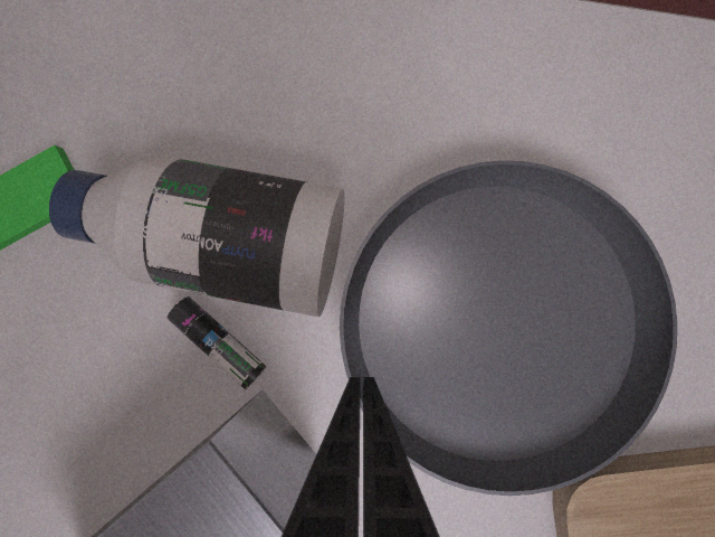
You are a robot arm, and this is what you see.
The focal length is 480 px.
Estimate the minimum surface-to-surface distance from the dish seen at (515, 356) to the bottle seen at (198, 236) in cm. approx. 0.7 cm
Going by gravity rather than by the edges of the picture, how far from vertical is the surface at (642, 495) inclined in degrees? approx. 90°
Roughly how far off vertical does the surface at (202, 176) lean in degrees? approx. 44°
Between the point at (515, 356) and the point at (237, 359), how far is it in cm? approx. 12.8 cm
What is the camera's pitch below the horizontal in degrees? approx. 87°
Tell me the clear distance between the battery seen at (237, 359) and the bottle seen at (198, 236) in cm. approx. 0.9 cm
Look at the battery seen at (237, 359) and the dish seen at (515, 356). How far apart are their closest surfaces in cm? approx. 4.0 cm
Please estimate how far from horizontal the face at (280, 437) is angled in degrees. approx. 90°
